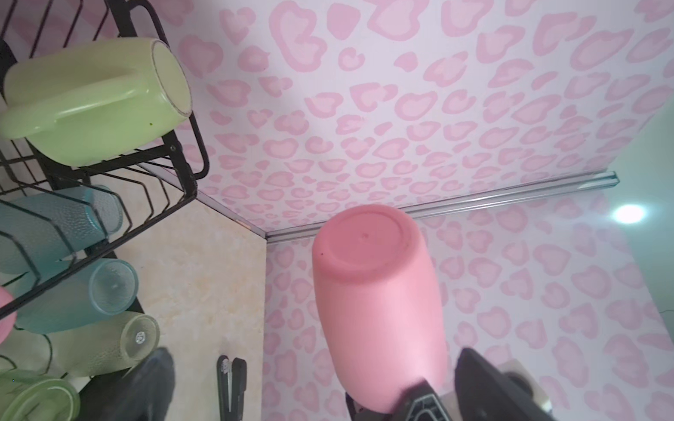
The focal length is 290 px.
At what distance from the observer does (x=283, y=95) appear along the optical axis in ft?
1.51

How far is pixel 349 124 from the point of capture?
0.55 meters

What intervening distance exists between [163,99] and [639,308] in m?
0.98

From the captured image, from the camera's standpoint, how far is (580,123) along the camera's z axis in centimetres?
61.5

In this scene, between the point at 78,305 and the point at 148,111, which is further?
the point at 78,305

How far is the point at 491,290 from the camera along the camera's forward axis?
0.79 m

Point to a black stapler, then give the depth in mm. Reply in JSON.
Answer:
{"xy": [232, 396], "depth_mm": 627}

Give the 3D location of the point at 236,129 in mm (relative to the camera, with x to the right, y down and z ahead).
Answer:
(-188, -141, 516)

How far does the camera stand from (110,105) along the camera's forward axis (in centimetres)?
18.4

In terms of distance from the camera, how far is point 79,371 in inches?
13.56

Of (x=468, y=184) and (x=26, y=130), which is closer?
(x=26, y=130)

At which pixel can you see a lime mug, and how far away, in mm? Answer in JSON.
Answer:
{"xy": [96, 102], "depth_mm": 173}

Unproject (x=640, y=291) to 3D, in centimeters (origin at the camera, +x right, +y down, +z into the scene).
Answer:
(67.0, 16.6, 71.3)

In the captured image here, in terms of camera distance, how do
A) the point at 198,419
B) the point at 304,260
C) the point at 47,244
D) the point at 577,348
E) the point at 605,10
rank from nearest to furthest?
the point at 47,244 < the point at 605,10 < the point at 198,419 < the point at 577,348 < the point at 304,260

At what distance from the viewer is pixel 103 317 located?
29.6 cm

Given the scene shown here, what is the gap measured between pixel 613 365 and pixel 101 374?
972mm

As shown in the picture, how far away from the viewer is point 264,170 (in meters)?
0.65

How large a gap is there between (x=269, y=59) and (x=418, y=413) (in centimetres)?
41.0

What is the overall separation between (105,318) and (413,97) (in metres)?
0.53
